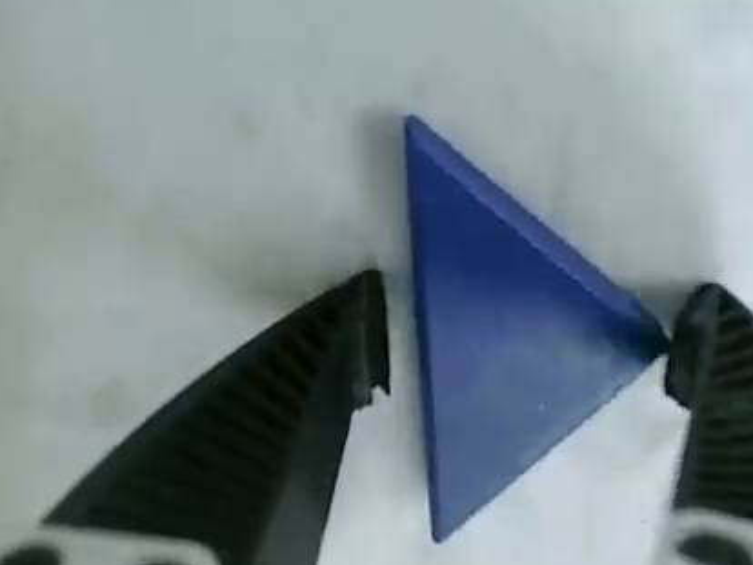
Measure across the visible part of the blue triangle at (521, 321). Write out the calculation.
Actual size: about 3.2 cm
Edge pixels: (418, 329), (647, 312)
Size in pixels = sqrt((647 - 418)^2 + (329 - 312)^2) = 230 px
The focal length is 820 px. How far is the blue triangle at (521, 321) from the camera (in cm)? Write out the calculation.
Distance = focal length * actual size / size in pixels = 820 * 3.2 / 230 = 11.4 cm
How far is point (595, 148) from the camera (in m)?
0.108
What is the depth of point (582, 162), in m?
0.109
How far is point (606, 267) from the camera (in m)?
0.115
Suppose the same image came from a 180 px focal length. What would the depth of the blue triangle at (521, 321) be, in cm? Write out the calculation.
Distance = focal length * actual size / size in pixels = 180 * 3.2 / 230 = 2.5 cm
